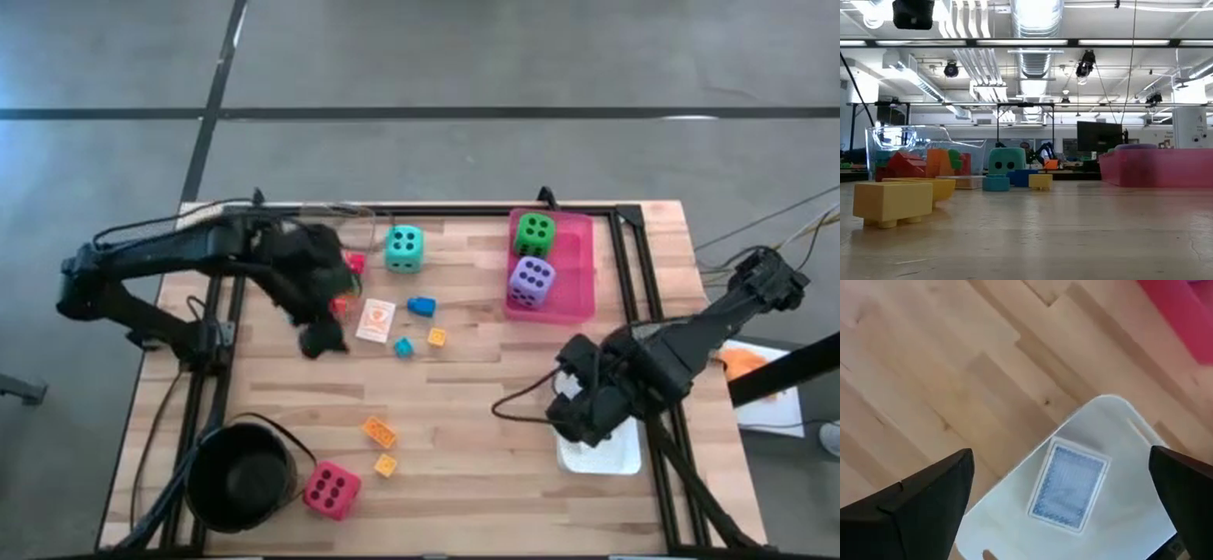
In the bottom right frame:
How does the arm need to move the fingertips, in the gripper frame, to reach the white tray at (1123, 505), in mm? 78 mm right, 135 mm down and 133 mm forward, relative to the hand.
